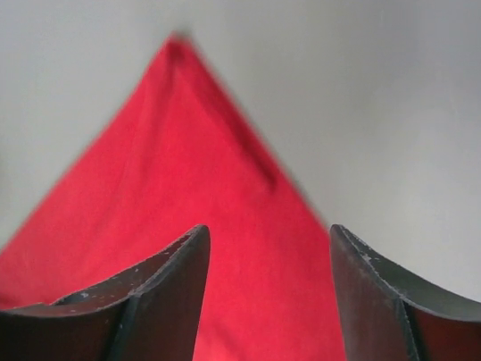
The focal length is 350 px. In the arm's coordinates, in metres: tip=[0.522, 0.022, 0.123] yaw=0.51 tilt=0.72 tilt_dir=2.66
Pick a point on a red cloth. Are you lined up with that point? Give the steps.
Red cloth: pixel (179, 163)
Spot straight below the gripper: (337, 173)
Error right in the picture ~ -0.134 m
Error up in the picture ~ -0.006 m (measured in the arm's xy plane; from this camera angle, the point appears above the landing spot)
Picture right, in the arm's axes = (cos(yaw), sin(yaw)) = (cos(0.51), sin(0.51)) = (0.873, 0.488)
Picture up, in the arm's axes = (-sin(yaw), cos(yaw)) = (-0.488, 0.873)
Move = error right * picture right + error up * picture up = -0.134 * (0.873, 0.488) + (-0.006) * (-0.488, 0.873) = (-0.114, -0.071) m
New position = tip + move = (0.522, 0.022) + (-0.114, -0.071) = (0.408, -0.049) m
Distance to move = sqrt((-0.114)**2 + (-0.071)**2) = 0.134 m
Lined up (within 0.02 m)? 0.134 >= 0.02, so no
